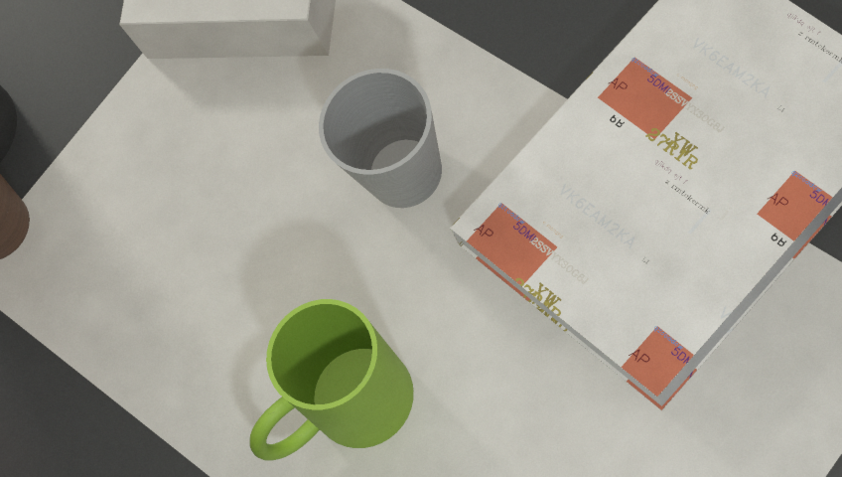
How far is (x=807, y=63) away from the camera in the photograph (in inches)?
38.35

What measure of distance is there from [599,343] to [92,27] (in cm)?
45.2

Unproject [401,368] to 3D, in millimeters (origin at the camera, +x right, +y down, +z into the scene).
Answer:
(-12, 79, 964)

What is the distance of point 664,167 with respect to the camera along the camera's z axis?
0.970m

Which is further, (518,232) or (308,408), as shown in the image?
(518,232)

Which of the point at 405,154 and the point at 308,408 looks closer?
the point at 308,408

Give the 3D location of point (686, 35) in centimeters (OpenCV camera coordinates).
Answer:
(16.7, -12.8, 99.9)

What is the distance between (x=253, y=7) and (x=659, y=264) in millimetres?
323

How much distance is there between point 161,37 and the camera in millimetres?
1085

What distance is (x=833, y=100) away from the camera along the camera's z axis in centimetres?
96.1

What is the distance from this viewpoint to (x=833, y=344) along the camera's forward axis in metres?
0.941

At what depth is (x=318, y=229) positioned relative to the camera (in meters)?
1.043

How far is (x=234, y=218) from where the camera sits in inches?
41.71

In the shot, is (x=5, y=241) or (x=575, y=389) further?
(x=5, y=241)

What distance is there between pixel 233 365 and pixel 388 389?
5.30 inches

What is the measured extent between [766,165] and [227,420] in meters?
0.371

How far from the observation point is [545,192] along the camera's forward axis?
98.2 cm
